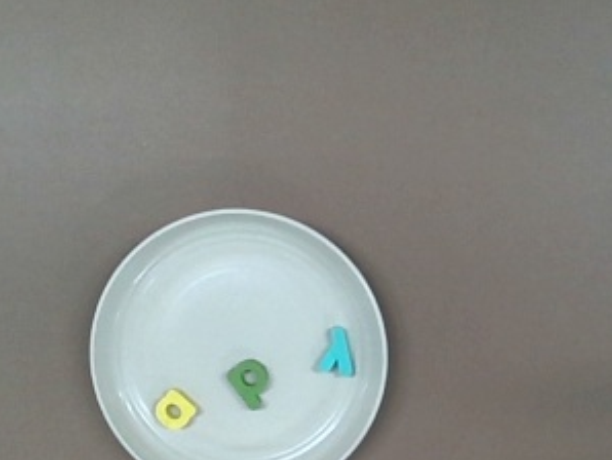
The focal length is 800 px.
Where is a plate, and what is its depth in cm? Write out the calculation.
Position in the image: (231, 288)
Opposite edges: (91, 356), (387, 356)
Span in pixels = 387 - 91 = 296 px
True span ~ 19.7 cm
Distance = focal length * true span / span in pixels = 800 * 19.7 / 296 = 53.2 cm
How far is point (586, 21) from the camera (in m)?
0.510
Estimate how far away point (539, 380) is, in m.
0.549
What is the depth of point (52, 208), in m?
0.542
